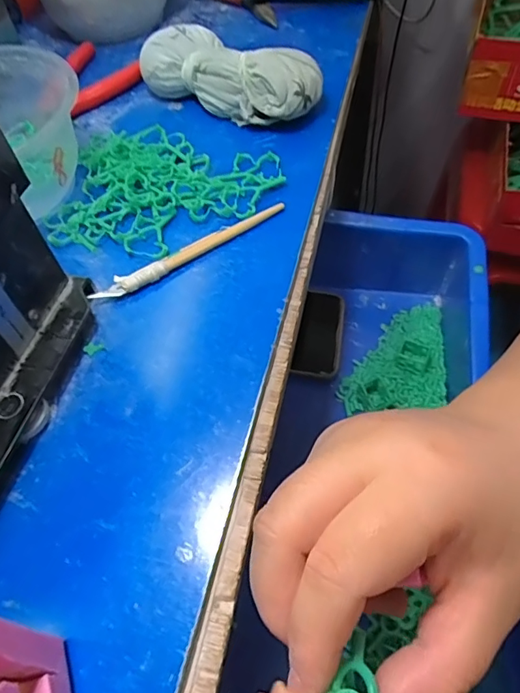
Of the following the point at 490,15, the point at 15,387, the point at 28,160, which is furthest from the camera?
the point at 490,15

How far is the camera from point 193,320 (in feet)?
0.86

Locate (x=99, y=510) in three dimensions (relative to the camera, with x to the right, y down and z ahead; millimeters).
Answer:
(-67, 69, 209)

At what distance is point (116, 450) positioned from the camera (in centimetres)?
22.3

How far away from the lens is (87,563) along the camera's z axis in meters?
0.20

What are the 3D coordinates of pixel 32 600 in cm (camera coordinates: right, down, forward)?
(-8.8, 9.8, 19.2)

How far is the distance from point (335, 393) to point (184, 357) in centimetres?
17.3

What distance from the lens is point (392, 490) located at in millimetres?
136

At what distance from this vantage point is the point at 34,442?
22.8 cm

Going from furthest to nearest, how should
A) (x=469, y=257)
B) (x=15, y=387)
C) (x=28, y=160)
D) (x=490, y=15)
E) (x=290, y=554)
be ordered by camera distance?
(x=490, y=15), (x=469, y=257), (x=28, y=160), (x=15, y=387), (x=290, y=554)

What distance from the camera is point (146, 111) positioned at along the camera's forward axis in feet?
1.22

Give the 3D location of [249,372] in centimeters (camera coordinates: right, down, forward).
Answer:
(-0.5, 1.3, 24.0)

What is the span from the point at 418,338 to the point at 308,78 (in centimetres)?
20.9

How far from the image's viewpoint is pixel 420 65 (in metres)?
0.83

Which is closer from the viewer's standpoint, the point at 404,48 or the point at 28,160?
the point at 28,160

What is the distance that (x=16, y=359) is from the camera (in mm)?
232

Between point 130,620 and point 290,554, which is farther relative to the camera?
point 130,620

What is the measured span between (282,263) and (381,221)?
0.14 metres

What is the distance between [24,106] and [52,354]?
204 millimetres

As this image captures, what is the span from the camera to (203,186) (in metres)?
0.31

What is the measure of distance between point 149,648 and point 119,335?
0.469ft

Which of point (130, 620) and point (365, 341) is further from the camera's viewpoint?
point (365, 341)

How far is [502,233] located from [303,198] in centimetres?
39.9
